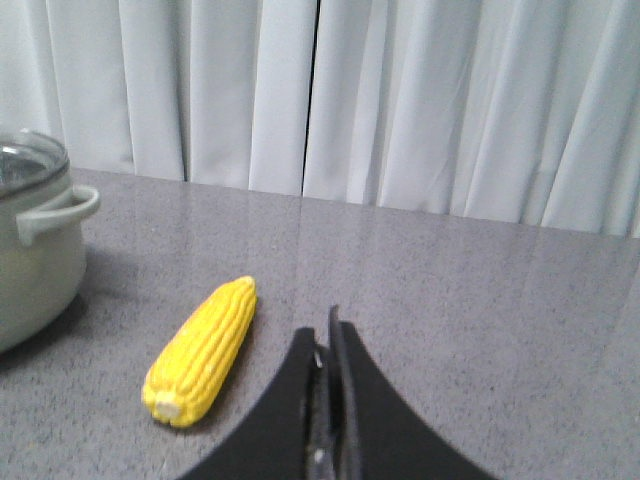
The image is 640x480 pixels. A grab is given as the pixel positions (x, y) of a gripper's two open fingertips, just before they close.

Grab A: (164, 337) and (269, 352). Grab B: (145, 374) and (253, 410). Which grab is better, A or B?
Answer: A

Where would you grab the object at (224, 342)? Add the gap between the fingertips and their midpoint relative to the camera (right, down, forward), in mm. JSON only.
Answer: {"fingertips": [[165, 336], [266, 360]], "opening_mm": 89, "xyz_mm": [-84, 98, 406]}

